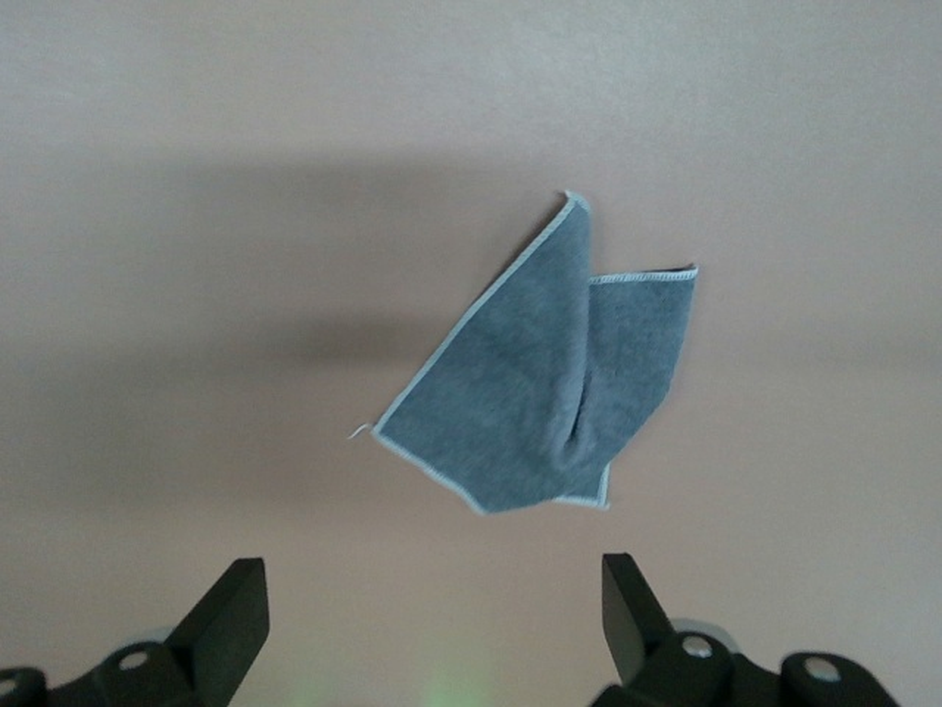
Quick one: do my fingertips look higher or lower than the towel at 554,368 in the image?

lower

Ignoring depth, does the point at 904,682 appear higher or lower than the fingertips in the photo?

lower

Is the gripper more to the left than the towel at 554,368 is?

yes

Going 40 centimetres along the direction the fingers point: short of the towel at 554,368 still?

no

